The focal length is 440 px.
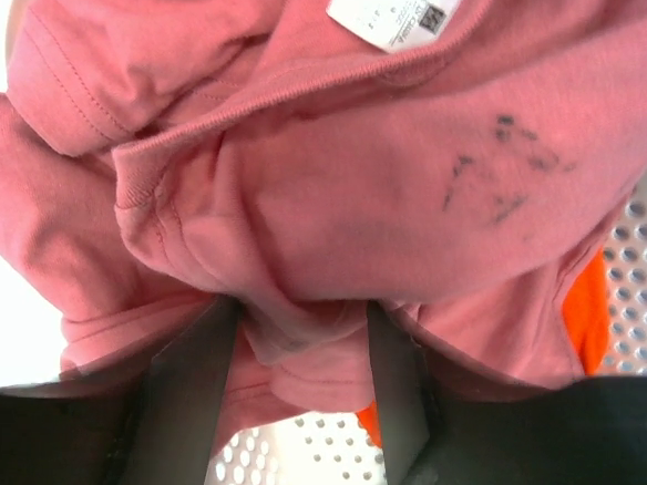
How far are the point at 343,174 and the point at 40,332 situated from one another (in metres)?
0.222

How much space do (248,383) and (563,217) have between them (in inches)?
5.57

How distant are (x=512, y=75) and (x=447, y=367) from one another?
0.071m

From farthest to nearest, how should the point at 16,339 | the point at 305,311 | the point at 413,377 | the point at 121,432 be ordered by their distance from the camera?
the point at 16,339, the point at 305,311, the point at 413,377, the point at 121,432

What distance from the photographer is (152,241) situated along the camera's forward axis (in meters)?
0.129

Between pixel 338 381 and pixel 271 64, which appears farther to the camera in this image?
pixel 338 381

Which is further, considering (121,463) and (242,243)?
(242,243)

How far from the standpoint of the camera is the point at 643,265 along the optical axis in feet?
0.678

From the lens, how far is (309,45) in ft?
0.393

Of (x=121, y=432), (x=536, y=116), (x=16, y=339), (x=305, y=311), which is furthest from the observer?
(x=16, y=339)

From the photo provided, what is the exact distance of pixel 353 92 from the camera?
0.117 meters

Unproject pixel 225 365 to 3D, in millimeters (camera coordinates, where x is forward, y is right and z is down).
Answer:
(127, -29, 37)

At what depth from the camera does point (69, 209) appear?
0.494 feet

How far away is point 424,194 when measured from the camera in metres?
0.115

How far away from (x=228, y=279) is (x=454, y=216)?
65 mm

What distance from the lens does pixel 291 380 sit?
190 millimetres

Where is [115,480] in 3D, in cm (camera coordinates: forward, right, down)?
(6.3, -3.1, 3.6)

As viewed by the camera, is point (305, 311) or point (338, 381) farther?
point (338, 381)

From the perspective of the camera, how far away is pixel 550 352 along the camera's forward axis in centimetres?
20.2

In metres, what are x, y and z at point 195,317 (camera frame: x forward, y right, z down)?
(0.118, -0.035, 0.020)

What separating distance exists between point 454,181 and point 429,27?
0.040 meters

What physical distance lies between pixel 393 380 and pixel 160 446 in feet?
0.162

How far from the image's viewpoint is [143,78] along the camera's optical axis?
0.455 feet
